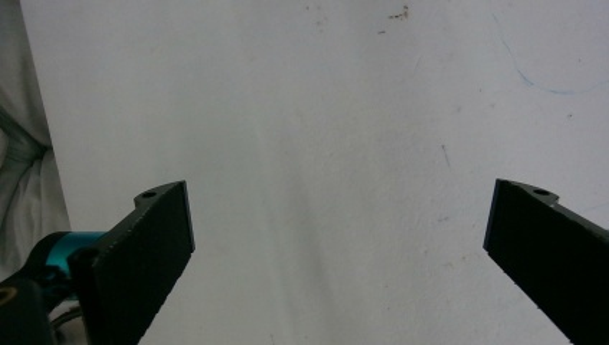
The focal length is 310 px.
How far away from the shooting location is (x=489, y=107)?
0.202m

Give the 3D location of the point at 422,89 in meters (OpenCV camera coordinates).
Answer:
(0.077, -0.053, 0.202)

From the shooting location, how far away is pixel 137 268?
0.071 m

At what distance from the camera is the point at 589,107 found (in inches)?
7.95

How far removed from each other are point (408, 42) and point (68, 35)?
22.6 centimetres

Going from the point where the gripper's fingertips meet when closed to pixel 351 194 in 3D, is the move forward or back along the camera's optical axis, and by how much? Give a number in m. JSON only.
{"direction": "forward", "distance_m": 0.084}

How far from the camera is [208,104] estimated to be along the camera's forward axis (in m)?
0.201

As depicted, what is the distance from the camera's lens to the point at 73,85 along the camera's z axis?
203 millimetres

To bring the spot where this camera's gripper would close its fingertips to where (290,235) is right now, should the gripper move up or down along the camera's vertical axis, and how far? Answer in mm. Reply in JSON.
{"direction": "down", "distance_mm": 32}

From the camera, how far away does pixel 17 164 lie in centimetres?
32.5

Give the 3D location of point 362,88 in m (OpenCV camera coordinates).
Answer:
(0.038, -0.054, 0.202)

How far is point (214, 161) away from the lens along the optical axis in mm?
198

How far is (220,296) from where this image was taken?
19.0cm

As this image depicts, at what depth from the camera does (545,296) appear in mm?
75

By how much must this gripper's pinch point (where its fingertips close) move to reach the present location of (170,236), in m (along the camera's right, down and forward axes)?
(-0.047, 0.012, -0.025)

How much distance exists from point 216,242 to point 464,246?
15.4 cm

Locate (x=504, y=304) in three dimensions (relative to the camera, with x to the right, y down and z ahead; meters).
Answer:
(0.124, 0.081, 0.191)

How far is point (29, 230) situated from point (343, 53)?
329 millimetres

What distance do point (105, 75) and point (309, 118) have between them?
0.449 feet

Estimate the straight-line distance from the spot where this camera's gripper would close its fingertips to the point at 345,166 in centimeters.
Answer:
8.7

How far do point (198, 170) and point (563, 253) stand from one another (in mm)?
179

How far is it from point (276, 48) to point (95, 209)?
154mm
